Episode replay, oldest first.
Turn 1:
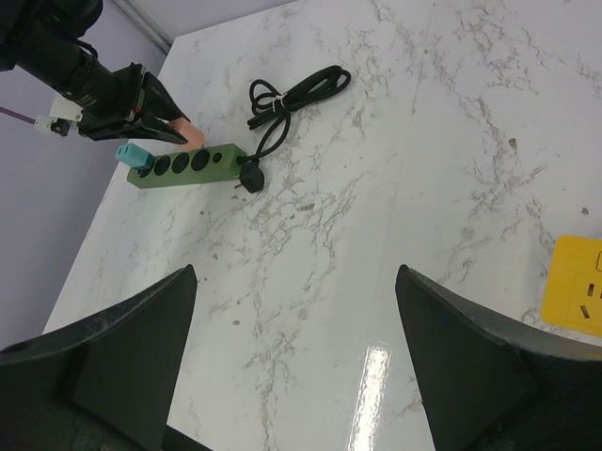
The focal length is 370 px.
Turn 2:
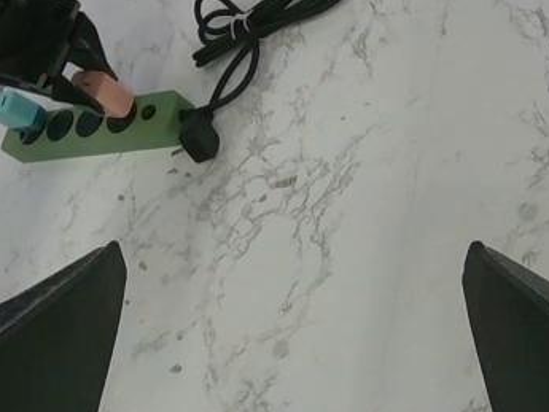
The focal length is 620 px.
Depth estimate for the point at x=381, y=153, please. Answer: Around 47.0 centimetres.
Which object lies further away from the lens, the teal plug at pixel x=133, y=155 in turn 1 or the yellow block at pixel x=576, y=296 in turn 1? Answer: The teal plug.
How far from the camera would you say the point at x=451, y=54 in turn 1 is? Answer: Around 44.9 centimetres.
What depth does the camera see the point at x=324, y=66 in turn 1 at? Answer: Around 55.3 centimetres.
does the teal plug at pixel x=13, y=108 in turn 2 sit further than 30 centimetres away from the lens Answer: Yes.
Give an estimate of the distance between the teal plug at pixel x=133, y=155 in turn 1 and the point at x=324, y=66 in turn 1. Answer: Around 33.5 centimetres.
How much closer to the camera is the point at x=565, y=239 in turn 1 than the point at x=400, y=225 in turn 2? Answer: 20.2 centimetres.
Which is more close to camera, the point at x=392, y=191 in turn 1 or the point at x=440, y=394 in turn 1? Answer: The point at x=440, y=394 in turn 1.
